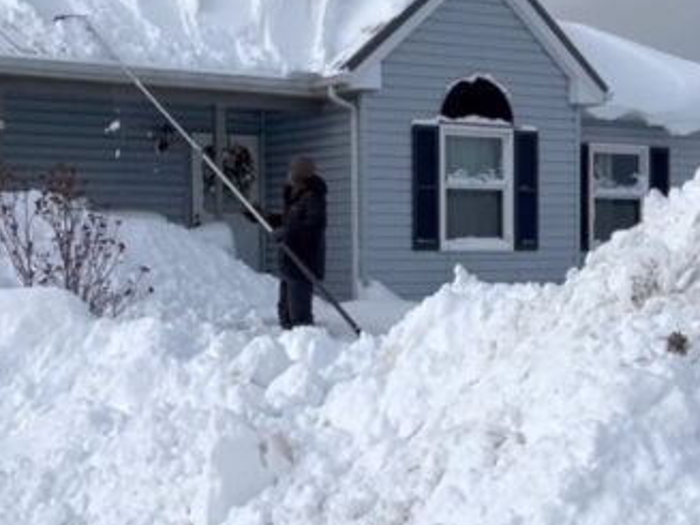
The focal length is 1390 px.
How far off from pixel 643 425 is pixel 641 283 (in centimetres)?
112

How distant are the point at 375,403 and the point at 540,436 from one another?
4.85 feet

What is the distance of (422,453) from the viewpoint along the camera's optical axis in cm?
548

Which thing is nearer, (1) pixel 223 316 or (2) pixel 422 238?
(1) pixel 223 316

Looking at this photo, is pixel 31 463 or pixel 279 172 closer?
pixel 31 463

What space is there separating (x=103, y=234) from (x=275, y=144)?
18.9 feet

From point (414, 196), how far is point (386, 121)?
0.93m

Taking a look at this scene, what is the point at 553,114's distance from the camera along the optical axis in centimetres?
1731

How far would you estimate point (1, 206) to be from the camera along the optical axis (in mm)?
11311

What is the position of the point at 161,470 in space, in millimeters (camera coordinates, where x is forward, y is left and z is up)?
(6212, 842, -928)

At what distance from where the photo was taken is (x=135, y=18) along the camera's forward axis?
16.0 meters

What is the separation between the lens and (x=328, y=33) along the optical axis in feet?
54.3

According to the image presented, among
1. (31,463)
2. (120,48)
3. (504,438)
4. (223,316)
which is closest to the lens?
(504,438)

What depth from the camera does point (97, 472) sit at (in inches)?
255

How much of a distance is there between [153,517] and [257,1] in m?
11.9

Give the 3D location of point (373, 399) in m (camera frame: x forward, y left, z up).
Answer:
(6.42, -0.11, -0.63)

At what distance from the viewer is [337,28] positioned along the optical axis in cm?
1666

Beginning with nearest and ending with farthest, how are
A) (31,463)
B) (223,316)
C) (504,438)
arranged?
1. (504,438)
2. (31,463)
3. (223,316)

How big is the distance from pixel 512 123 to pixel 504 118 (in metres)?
0.12

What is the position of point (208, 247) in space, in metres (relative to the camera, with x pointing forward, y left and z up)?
(13.97, 1.42, 0.15)

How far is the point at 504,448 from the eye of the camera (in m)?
5.08

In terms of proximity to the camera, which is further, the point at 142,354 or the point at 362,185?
the point at 362,185

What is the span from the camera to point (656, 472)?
4630mm
